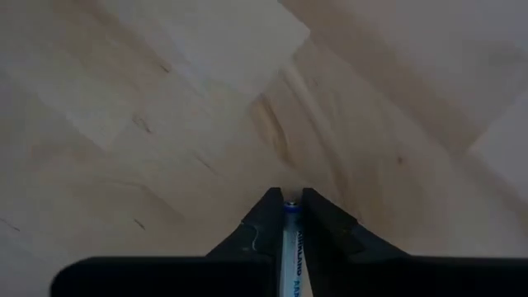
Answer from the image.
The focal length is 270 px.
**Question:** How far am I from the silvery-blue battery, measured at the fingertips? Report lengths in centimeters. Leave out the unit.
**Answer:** 2.7

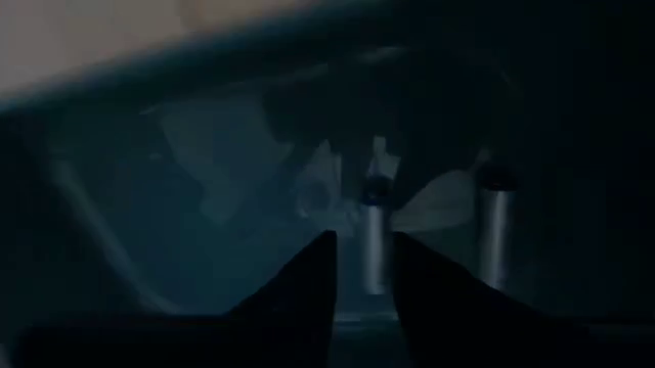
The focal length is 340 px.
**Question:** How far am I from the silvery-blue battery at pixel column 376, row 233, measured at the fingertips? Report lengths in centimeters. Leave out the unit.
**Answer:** 1.4

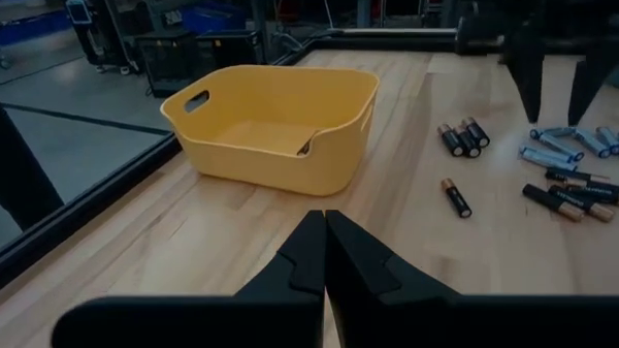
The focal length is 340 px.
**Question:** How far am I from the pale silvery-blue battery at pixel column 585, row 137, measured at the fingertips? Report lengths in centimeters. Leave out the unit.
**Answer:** 37.0

